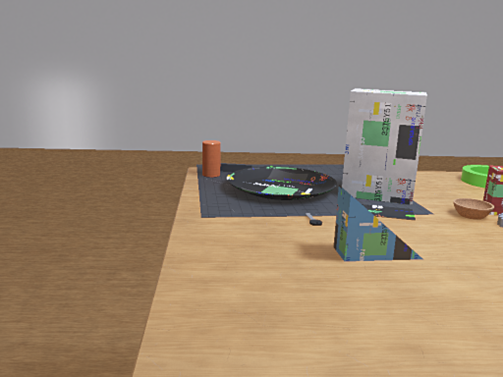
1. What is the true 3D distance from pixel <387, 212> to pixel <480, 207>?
~15.3 centimetres
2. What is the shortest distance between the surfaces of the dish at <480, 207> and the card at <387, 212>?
~6.3 centimetres
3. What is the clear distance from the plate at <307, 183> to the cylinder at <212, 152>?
~4.3 centimetres
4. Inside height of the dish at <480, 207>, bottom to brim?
~1.5 centimetres
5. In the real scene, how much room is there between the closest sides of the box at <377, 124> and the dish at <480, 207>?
~6.1 centimetres
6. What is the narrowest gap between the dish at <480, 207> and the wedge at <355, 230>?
~16.4 centimetres
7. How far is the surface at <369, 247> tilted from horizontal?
~90 degrees
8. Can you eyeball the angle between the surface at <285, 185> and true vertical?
~90 degrees
